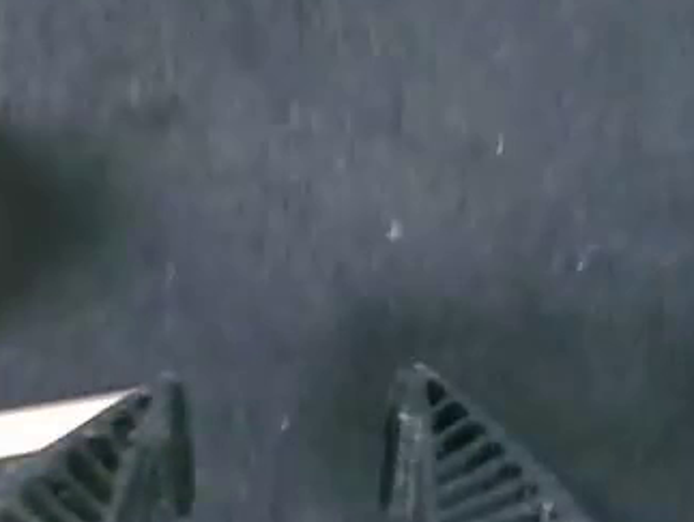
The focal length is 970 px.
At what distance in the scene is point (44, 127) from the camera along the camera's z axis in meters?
0.171

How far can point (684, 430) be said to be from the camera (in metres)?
0.156

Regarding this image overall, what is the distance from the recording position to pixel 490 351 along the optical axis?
160 mm

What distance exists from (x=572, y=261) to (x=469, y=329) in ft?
0.064

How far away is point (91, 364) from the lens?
165 millimetres

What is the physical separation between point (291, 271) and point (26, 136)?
5.4cm

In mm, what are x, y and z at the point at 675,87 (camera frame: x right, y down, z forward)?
(52, -28, 163)

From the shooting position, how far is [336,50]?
16.9cm

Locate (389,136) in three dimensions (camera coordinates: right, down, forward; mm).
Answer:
(7, -21, 166)

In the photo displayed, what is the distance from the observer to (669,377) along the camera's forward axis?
157 millimetres

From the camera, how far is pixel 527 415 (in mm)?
158

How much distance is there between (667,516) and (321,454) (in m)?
0.054

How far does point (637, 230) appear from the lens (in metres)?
0.161

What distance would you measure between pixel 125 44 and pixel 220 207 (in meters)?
0.035

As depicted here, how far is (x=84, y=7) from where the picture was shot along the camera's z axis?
174 mm

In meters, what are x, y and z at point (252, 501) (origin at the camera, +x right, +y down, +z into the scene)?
(-0.016, 0.040, 0.160)

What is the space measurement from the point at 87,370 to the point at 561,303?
3.15 inches

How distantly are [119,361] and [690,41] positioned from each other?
10.7 cm
